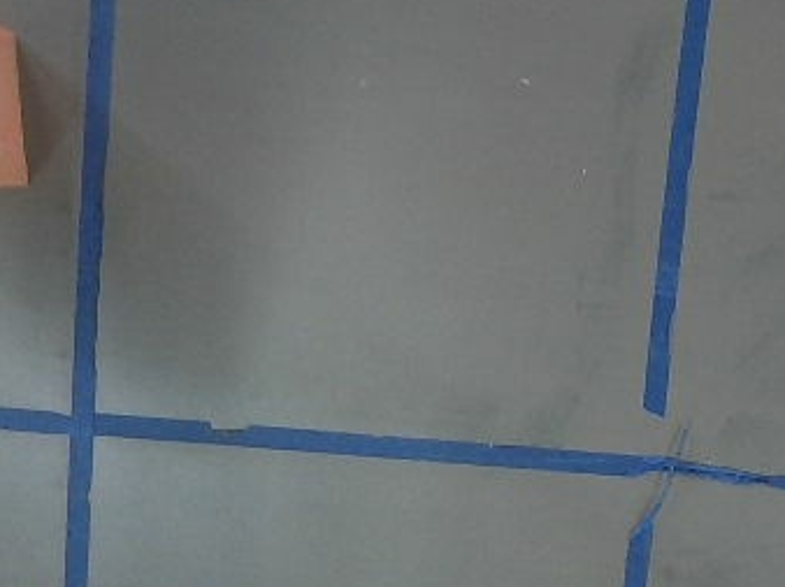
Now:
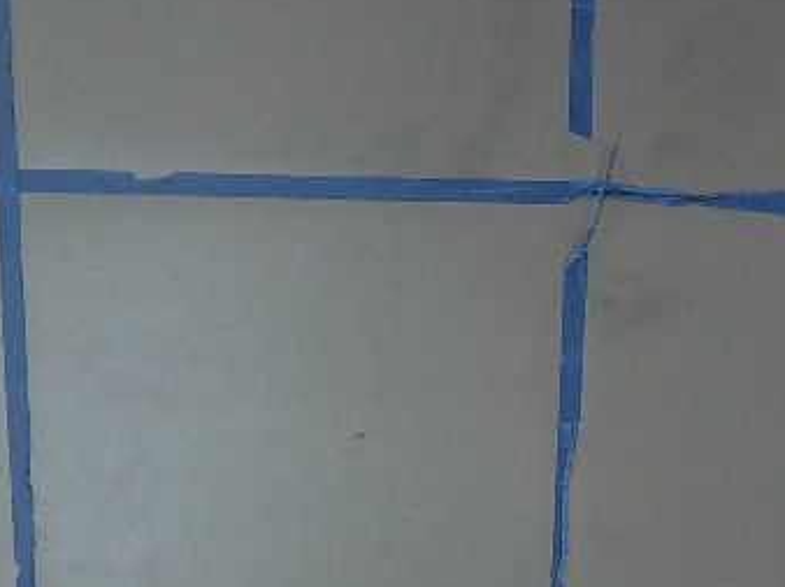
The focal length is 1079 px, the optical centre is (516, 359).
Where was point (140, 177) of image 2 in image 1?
[217, 427]
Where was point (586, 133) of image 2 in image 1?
[660, 411]
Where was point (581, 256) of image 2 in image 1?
[647, 528]
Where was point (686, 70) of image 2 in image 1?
[760, 358]
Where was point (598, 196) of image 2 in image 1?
[667, 471]
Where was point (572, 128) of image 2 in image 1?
[647, 406]
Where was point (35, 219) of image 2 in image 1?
[108, 461]
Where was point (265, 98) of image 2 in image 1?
[348, 360]
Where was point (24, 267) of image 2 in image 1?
[92, 507]
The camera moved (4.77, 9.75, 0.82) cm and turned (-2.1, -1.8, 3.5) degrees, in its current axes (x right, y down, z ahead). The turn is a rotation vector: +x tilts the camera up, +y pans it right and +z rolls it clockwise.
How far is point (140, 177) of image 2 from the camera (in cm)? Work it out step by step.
Match in image 1: (217, 427)
Lens distortion: small
With the camera's turn undone = (217, 427) rotated by (2.1, 1.8, -3.5) degrees = (257, 404)
Parallax in y = 404 - 177 = 227 px
Pixels from centre = 404 - 359 = 45 px
Depth = (focal length × move down - pixels from centre × move ahead) / parallax = (1079 × 9.75 - 45 × 0.82) / 227 = (10520.25 - 36.9) / 227 = 10483.35 / 227 = 46.2 cm
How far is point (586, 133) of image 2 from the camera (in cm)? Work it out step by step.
Match in image 1: (660, 411)
Lens distortion: small
With the camera's turn undone = (660, 411) rotated by (2.1, 1.8, -3.5) degrees = (696, 362)
Parallax in y = 362 - 133 = 229 px
Pixels from centre = 362 - 359 = 3 px
Depth = (focal length × move down - pixels from centre × move ahead) / parallax = (1079 × 9.75 - 3 × 0.82) / 229 = (10520.25 - 2.46) / 229 = 10517.79 / 229 = 45.9 cm
